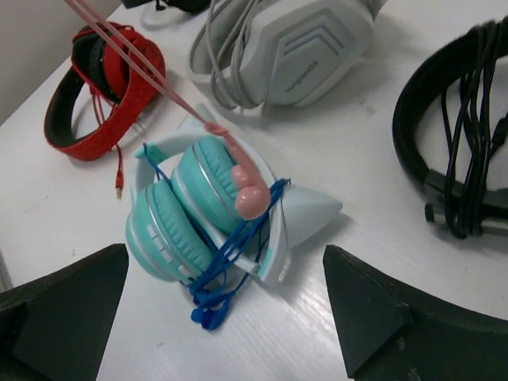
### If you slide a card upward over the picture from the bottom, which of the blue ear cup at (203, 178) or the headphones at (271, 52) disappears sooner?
the blue ear cup

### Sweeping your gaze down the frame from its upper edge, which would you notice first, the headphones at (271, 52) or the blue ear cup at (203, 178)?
the headphones

